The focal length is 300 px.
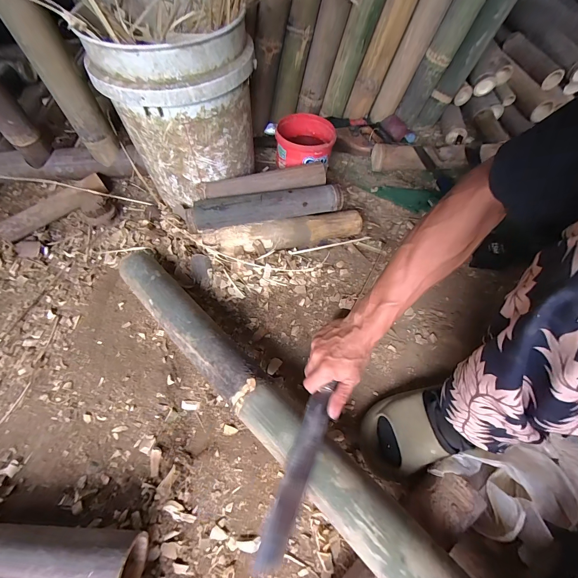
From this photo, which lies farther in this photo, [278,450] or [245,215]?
[245,215]

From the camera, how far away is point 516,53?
0.929 m

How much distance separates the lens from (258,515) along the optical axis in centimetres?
44.8

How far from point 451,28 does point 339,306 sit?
0.797 meters

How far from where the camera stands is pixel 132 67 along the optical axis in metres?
0.476

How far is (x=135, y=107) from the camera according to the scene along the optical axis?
0.535m

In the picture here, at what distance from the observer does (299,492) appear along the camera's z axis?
1.194 ft

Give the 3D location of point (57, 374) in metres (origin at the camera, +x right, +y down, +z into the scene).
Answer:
(-0.421, 0.155, 0.552)

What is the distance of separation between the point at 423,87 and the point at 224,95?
2.123 feet

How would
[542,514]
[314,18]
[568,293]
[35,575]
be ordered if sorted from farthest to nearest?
[314,18] → [542,514] → [35,575] → [568,293]

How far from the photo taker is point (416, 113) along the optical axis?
935mm

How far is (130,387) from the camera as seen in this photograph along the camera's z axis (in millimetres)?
542

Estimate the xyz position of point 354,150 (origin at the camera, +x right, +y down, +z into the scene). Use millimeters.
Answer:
(188, -402, 877)

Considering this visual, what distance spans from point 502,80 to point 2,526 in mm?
1490

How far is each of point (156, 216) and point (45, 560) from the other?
647 mm

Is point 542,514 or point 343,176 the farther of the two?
point 343,176

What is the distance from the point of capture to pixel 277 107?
2.946ft

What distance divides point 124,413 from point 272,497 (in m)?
0.283

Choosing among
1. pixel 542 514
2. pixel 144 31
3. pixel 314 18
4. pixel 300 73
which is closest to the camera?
pixel 542 514

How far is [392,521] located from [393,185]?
730mm

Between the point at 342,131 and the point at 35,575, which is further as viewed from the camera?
the point at 342,131

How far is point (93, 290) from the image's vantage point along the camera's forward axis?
0.653 metres

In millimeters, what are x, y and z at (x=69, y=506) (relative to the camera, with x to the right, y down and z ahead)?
(-321, 320, 445)
